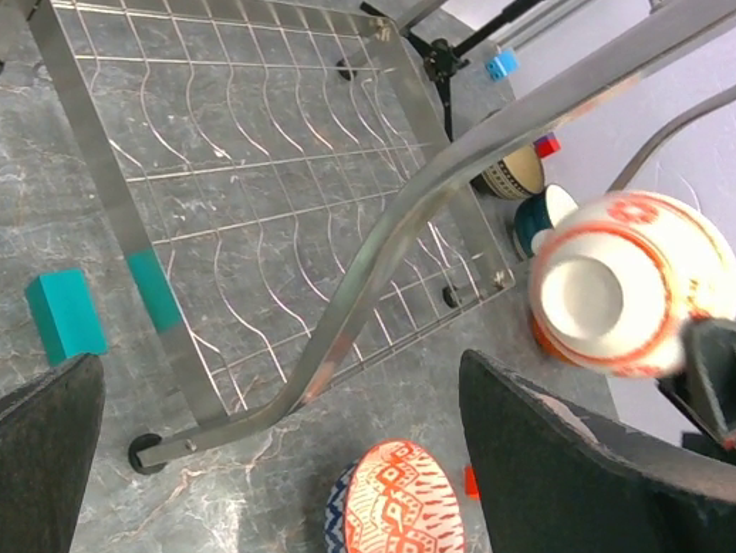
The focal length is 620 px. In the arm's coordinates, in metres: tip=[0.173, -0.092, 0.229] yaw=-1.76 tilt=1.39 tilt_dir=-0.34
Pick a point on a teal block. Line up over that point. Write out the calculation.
Teal block: pixel (66, 321)
Going straight down, the gripper lands at: (0, 483)
Error right in the image: about 0.011 m
Error up in the image: about 0.084 m
Image right, in the arm's axes = (cos(yaw), sin(yaw)) = (cos(-1.76), sin(-1.76)) = (-0.188, -0.982)
Image up, in the arm's axes = (-sin(yaw), cos(yaw)) = (0.982, -0.188)
Move = error right * image right + error up * image up = 0.011 * (-0.188, -0.982) + 0.084 * (0.982, -0.188) = (0.080, -0.027) m
New position = tip + move = (0.173, -0.092) + (0.080, -0.027) = (0.253, -0.119) m
Distance to move = sqrt(0.080^2 + (-0.027)^2) = 0.084 m
Already lined up (within 0.02 m)? 0.084 >= 0.02, so no
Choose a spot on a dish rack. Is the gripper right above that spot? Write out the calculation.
Dish rack: pixel (283, 174)
Going straight down, the gripper lands at: (0, 483)
Error right in the image: about 0.182 m
Error up in the image: about 0.273 m
Image right, in the arm's axes = (cos(yaw), sin(yaw)) = (cos(-1.76), sin(-1.76)) = (-0.188, -0.982)
Image up, in the arm's axes = (-sin(yaw), cos(yaw)) = (0.982, -0.188)
Move = error right * image right + error up * image up = 0.182 * (-0.188, -0.982) + 0.273 * (0.982, -0.188) = (0.234, -0.230) m
New position = tip + move = (0.173, -0.092) + (0.234, -0.230) = (0.407, -0.322) m
Distance to move = sqrt(0.234^2 + (-0.230)^2) = 0.328 m
Lined up (within 0.02 m)? 0.328 >= 0.02, so no
